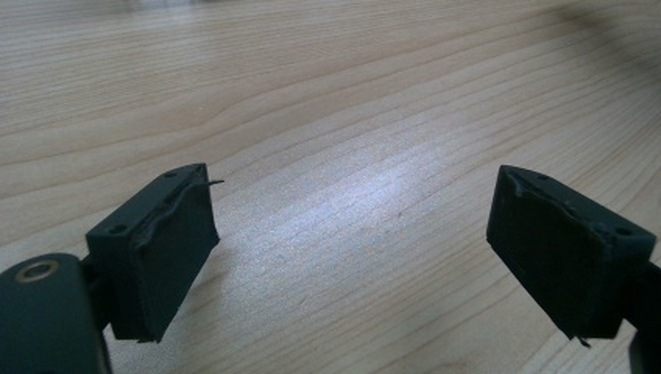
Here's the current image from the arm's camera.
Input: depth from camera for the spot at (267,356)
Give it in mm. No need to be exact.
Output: Its depth is about 104 mm.
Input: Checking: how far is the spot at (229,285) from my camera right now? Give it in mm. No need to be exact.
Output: 111 mm.
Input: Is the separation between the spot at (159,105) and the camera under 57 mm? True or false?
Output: false
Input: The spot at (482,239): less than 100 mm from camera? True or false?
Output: false
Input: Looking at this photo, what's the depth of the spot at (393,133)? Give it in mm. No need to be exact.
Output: About 155 mm.
